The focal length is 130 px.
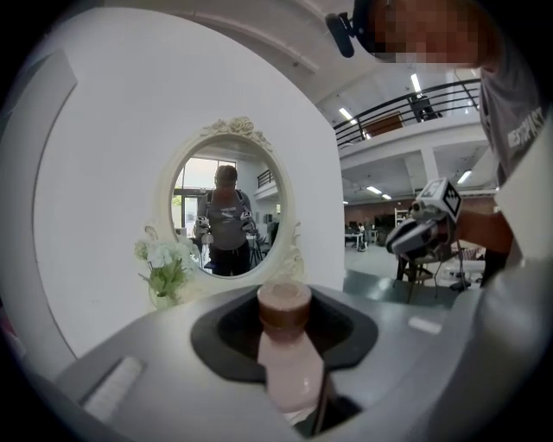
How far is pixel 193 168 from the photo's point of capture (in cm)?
40.1

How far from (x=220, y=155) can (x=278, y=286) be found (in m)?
0.53

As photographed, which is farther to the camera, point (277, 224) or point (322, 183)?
point (322, 183)

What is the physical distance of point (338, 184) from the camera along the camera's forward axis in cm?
100.7

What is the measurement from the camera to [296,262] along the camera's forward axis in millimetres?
638

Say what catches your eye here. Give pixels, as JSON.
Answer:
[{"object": "small bottle", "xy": [289, 363]}]

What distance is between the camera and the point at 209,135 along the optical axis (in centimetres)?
40.2

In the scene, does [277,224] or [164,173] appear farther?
[277,224]

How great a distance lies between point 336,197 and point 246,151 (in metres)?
0.76

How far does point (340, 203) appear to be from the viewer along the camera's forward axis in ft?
3.31

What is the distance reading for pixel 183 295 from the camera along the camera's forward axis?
1.175ft

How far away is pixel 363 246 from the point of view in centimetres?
503.8

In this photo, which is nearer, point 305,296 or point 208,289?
point 305,296

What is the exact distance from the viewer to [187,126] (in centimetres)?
35.9

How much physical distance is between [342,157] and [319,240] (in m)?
2.97

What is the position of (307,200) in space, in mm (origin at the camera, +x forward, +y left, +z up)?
(713, -160, 115)

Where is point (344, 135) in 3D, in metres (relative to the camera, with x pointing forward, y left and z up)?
(2.879, -1.745, 2.268)

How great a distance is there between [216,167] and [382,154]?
118.80 inches
